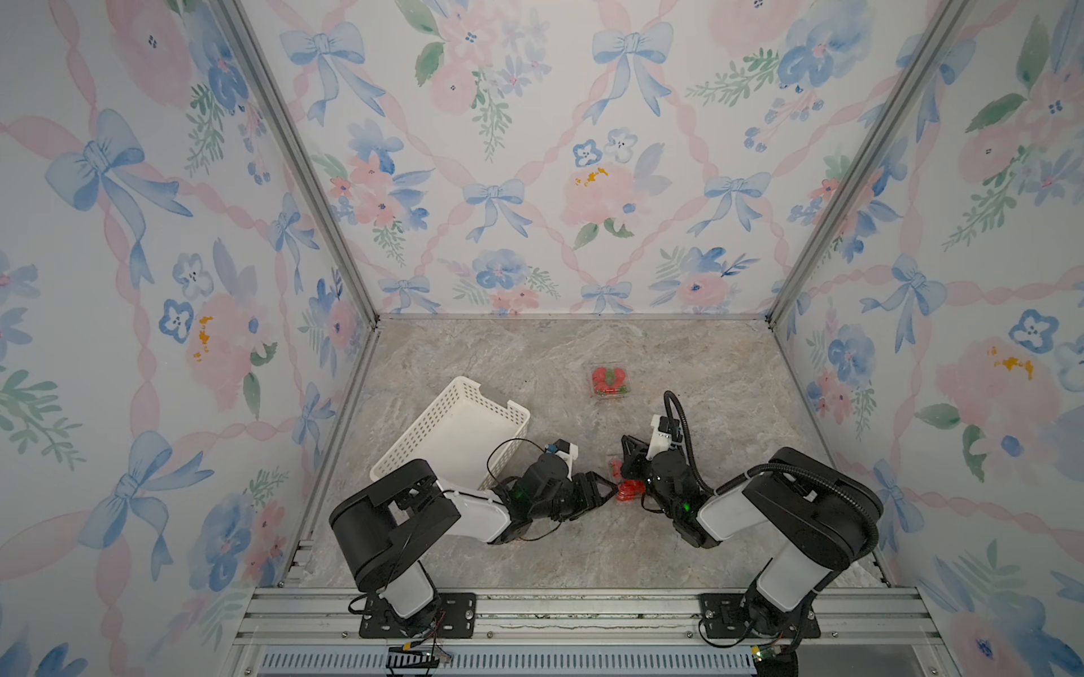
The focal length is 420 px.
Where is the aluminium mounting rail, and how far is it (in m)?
(530, 634), 0.748 m
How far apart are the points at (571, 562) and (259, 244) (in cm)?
86.8
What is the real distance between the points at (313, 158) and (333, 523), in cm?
80.3
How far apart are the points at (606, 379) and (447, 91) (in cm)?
70.7
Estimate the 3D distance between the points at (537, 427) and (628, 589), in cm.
38.7
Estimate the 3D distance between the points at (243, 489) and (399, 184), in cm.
69.5
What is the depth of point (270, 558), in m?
0.831
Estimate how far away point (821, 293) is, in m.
1.077
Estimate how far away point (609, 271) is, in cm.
115.7
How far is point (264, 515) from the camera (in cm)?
80.6
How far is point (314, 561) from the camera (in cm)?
82.3
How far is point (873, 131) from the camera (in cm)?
85.9
